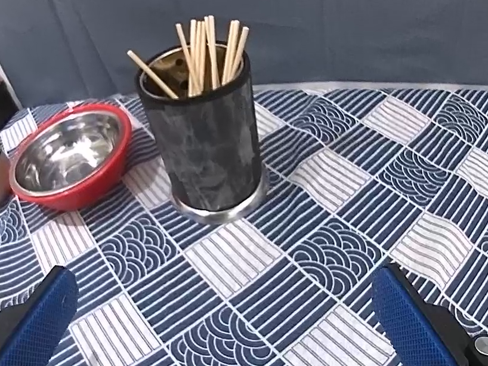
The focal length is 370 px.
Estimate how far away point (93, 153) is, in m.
0.490
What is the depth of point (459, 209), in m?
0.347
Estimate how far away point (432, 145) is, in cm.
42.4
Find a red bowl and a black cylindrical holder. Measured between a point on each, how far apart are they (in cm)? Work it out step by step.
Red bowl: at (96, 184), depth ≈ 40.5 cm
Black cylindrical holder: at (206, 136), depth ≈ 32.2 cm
Gap in the image plane ≈ 13.7 cm
Depth gap = 40.5 - 32.2 = 8.3 cm
Distance = √(gap in the image plane² + depth gap²) = √(13.7² + 8.3²) = 16.0 cm
